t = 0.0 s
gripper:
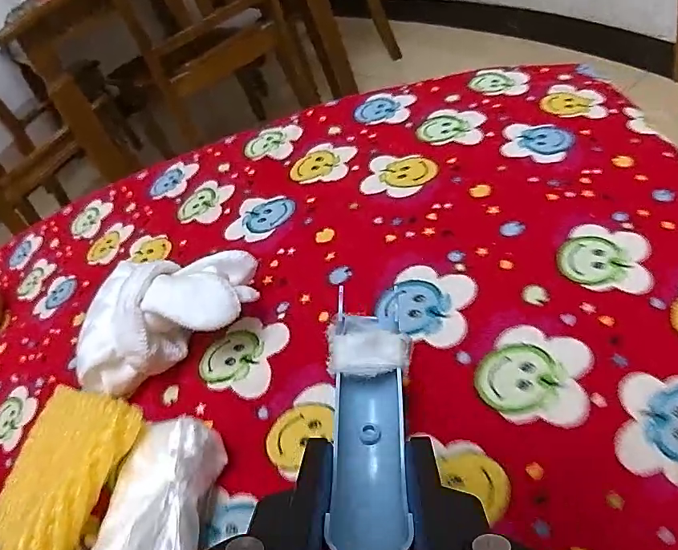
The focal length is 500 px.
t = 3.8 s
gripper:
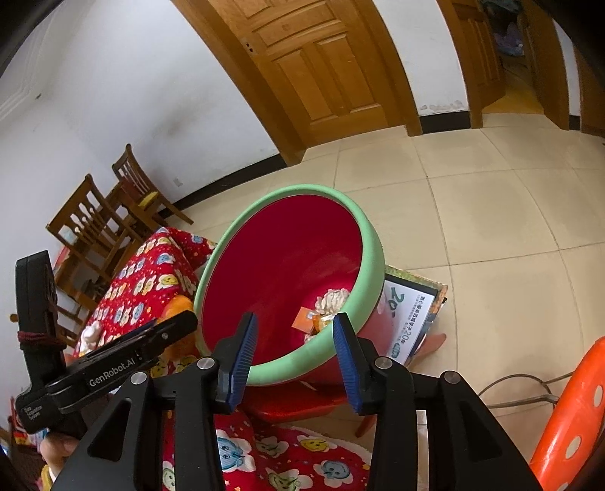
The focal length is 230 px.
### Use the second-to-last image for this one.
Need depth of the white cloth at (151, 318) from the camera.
around 17.7 cm

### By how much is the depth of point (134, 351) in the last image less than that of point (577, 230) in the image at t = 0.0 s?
7.7 cm

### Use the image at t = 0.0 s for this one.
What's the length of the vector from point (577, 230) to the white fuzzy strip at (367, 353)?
around 11.2 cm

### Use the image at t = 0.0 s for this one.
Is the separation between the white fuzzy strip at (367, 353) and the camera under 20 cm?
yes

